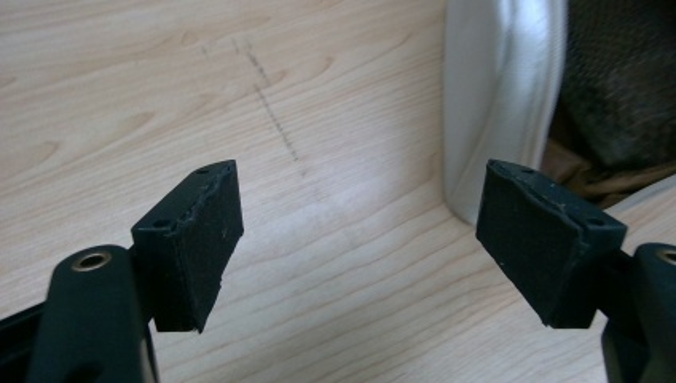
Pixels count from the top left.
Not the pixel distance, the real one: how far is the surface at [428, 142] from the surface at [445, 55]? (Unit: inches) About 3.0 inches.
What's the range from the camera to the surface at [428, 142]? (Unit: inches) About 7.9 inches.
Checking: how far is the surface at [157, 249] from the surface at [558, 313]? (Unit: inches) About 3.4 inches.
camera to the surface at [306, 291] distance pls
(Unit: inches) About 6.2 inches.
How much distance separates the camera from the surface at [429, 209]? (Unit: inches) About 7.1 inches.
